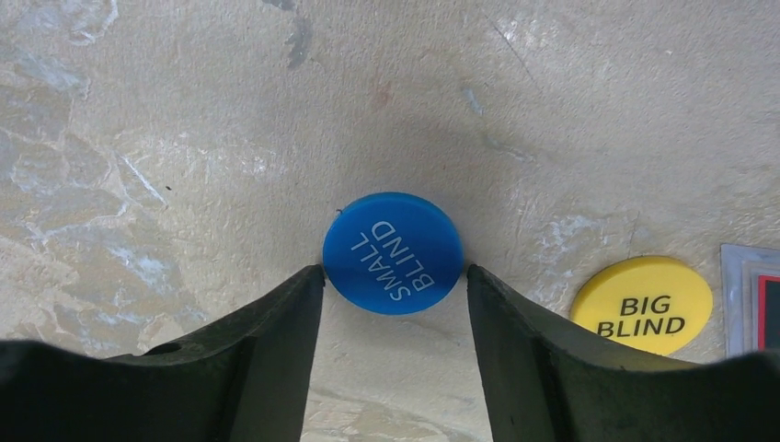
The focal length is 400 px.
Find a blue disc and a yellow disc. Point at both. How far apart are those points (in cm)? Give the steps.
Blue disc: pixel (391, 249), depth ≈ 14.1 cm
Yellow disc: pixel (643, 304), depth ≈ 14.8 cm
Difference across the image ≈ 9.6 cm
Depth difference = 14.8 − 14.1 = 0.7 cm
Distance = √(difference across the image² + depth difference²) = √(9.6² + 0.7²) = 9.6 cm
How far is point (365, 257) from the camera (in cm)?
14.3
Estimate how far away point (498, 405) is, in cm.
10.6
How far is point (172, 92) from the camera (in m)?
0.12
